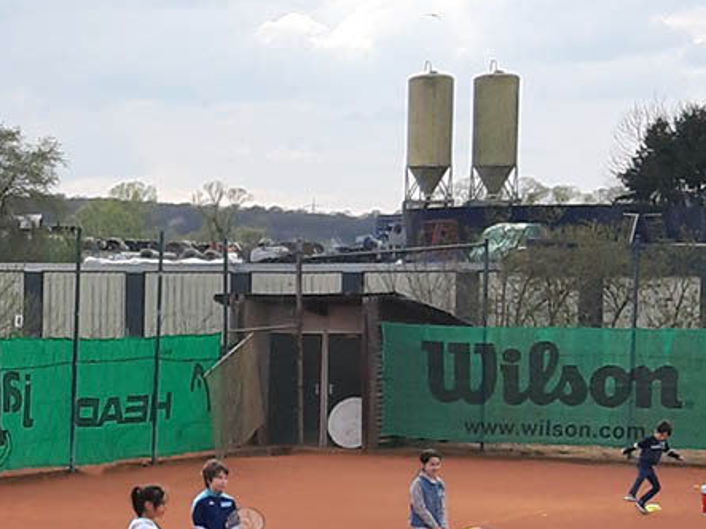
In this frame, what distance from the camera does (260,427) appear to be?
1322 inches

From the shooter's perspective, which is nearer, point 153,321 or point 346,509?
point 346,509

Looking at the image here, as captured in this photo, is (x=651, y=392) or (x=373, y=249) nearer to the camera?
(x=651, y=392)

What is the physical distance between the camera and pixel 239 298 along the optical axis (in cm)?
3428

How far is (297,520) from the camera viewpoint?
23502mm

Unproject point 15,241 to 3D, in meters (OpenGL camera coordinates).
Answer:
(-10.52, 0.73, -57.64)

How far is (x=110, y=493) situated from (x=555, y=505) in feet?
21.0

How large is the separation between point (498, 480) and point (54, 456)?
7.03m

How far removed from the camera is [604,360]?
1288 inches

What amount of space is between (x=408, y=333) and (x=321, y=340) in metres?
1.63

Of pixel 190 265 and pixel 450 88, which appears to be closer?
pixel 190 265

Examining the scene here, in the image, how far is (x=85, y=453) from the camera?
28937 millimetres

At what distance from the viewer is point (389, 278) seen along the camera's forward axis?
50956 millimetres

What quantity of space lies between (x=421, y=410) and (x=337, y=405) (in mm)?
1587

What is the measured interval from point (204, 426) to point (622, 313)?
556 inches

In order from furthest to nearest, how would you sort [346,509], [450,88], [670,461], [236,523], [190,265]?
[450,88], [190,265], [670,461], [346,509], [236,523]

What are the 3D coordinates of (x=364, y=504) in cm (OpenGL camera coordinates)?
(16, -335, -2550)

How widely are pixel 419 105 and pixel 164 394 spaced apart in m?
37.1

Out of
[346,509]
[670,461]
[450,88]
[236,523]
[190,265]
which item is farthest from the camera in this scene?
[450,88]

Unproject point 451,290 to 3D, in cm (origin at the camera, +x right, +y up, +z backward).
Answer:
(257, -68, -4720)

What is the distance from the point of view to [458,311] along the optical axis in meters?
46.9

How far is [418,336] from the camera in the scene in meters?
33.9

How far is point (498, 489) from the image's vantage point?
2797 centimetres
